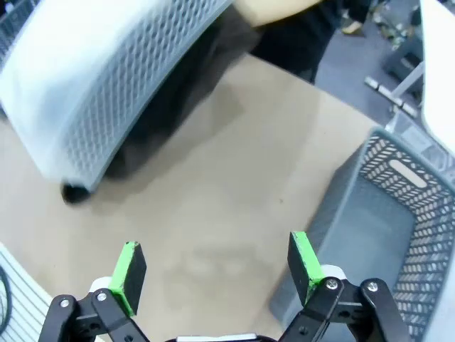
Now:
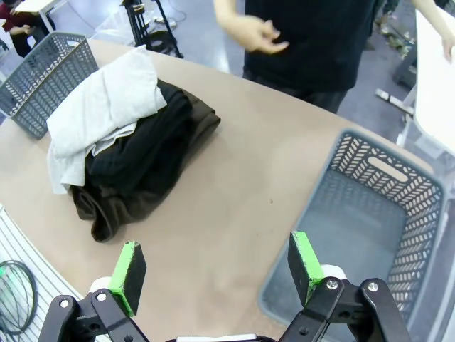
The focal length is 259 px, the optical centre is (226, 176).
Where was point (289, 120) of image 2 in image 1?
[300, 108]
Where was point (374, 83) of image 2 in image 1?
[364, 70]
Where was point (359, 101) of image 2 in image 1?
[348, 87]
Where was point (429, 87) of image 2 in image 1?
[435, 86]
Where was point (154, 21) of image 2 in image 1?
out of view
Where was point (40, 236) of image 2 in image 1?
[11, 234]
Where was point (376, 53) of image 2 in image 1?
[367, 40]
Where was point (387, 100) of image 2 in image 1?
[376, 89]
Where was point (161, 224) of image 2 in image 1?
[153, 225]
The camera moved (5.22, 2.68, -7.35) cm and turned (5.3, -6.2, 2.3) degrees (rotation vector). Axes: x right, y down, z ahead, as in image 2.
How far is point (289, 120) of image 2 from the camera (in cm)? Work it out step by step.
Same point in image 1: (300, 108)
Lens distortion: small
With the camera's turn undone = (300, 108) rotated by (-5.3, 6.2, -2.3) degrees = (327, 128)
Parallax in x = 327 - 289 = 38 px
Pixels from centre = 327 - 226 = 101 px
Depth = (focal length * move right - pixels from centre * move ahead) / parallax = (259 * 5.22 - 101 * (-7.35)) / 38 = (1351.98 - (-742.35)) / 38 = 2094.33 / 38 = 55.1 cm
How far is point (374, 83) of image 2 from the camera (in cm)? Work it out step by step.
Same point in image 1: (364, 70)
Lens distortion: too large to triangulate
Depth ≈ 174.4 cm
